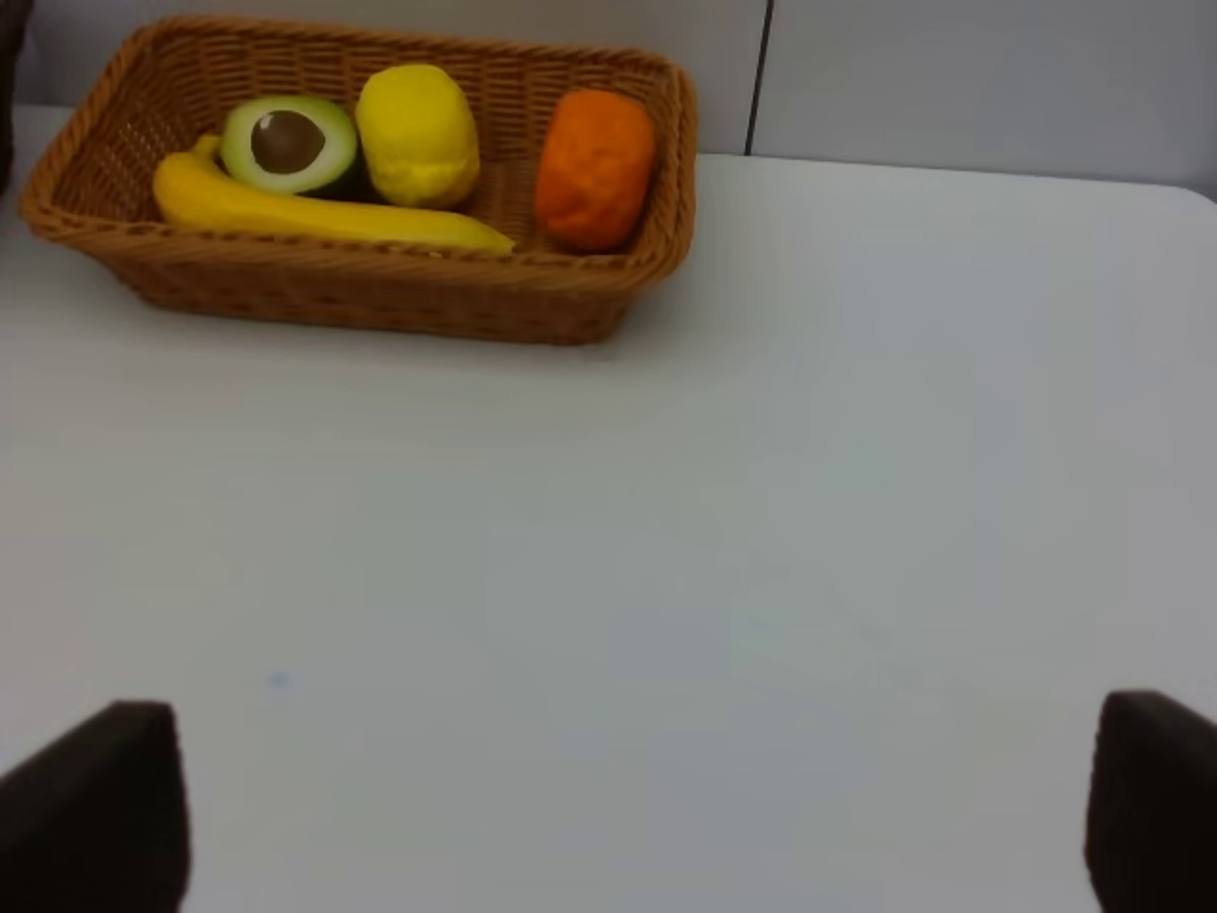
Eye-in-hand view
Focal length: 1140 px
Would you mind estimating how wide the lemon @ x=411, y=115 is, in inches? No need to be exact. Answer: about 2 inches
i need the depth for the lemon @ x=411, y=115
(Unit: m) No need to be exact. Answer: about 0.55 meters
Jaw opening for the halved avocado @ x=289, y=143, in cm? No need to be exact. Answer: about 7 centimeters
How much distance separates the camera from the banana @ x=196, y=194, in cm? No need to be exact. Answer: about 54 centimeters
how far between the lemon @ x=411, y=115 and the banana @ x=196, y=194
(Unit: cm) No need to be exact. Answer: about 11 centimeters
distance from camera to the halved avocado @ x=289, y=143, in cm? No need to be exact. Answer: about 56 centimeters
